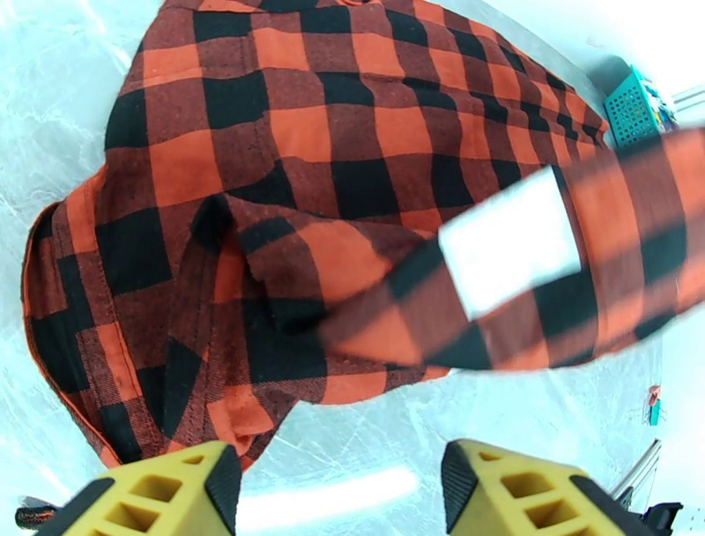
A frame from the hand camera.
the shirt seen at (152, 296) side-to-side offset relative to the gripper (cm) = left 9.5
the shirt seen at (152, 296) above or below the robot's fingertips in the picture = above
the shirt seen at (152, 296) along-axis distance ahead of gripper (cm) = 8.4
